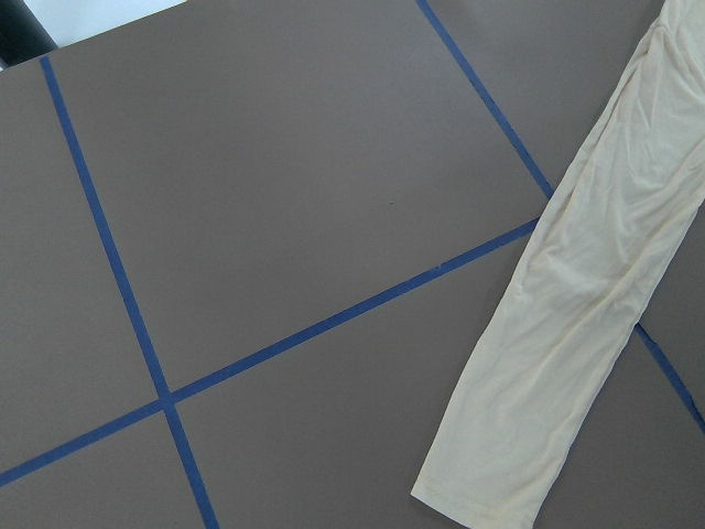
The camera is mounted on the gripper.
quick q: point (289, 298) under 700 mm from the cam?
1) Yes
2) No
1
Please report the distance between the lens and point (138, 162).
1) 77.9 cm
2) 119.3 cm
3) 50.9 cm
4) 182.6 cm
3
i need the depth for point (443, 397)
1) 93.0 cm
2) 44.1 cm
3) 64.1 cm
2
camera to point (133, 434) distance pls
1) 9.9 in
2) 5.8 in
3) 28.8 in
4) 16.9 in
4
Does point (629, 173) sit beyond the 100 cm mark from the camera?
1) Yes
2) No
2
